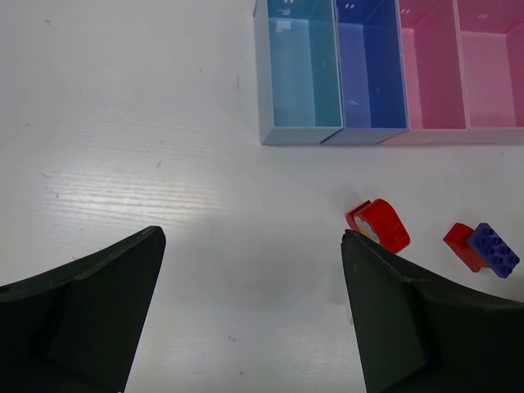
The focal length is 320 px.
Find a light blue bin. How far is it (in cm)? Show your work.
Position in the image: (295, 37)
Edge pixels: (257, 73), (338, 69)
Size in the image = √((338 − 257)² + (73 − 69)²) = 81 px
Actual size ≈ 9.1 cm
Depth = focal length × actual size ÷ size in the image = 320 × 9.1 ÷ 81 = 36.0 cm
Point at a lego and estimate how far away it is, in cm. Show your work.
Position in the image: (485, 241)
Edge pixels: (475, 230), (512, 270)
Size in the image = √((512 − 475)² + (270 − 230)²) = 54 px
Actual size ≈ 6.3 cm
Depth = focal length × actual size ÷ size in the image = 320 × 6.3 ÷ 54 = 37.3 cm
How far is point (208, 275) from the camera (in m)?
0.361
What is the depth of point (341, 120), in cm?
32.6
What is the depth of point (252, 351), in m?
0.364
